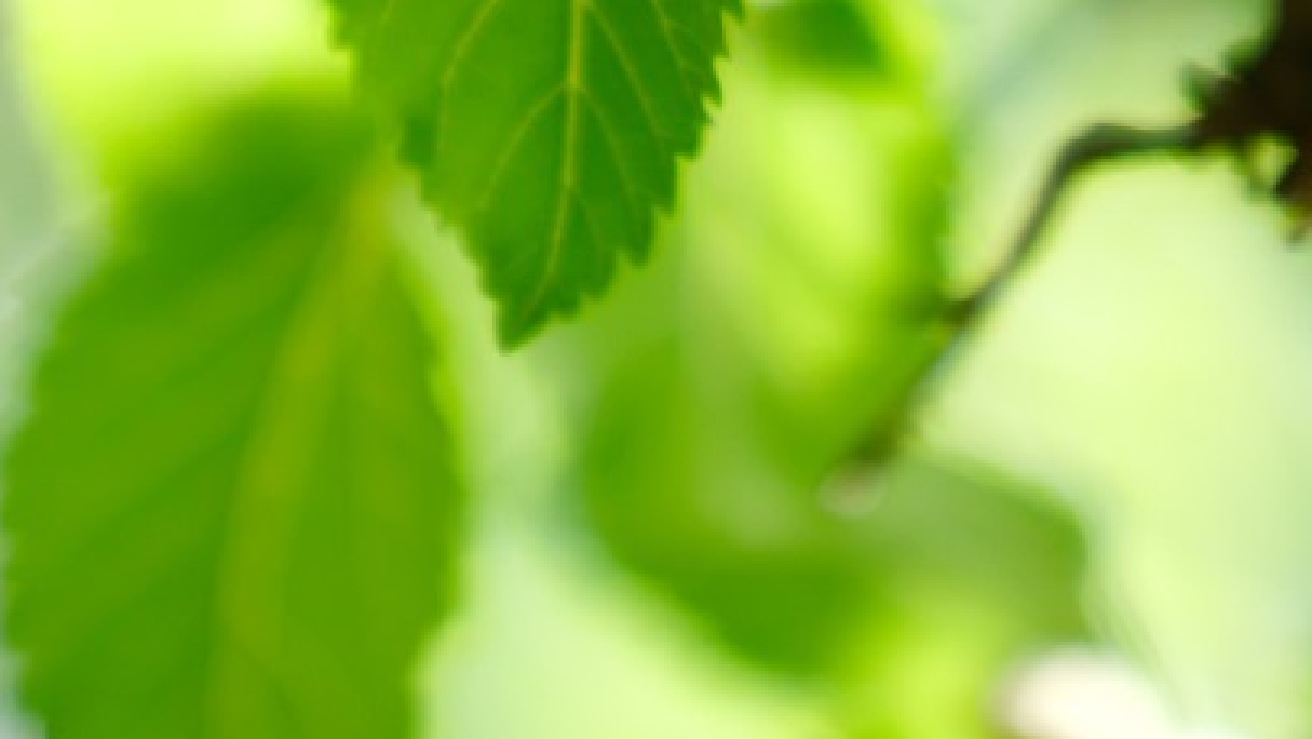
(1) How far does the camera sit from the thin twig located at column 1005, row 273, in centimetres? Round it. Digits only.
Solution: 37
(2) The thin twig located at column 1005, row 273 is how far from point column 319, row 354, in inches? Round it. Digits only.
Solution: 3
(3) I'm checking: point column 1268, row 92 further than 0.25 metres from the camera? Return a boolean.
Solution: true
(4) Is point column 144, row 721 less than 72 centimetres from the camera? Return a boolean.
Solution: true
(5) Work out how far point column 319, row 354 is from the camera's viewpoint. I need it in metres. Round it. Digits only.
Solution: 0.42
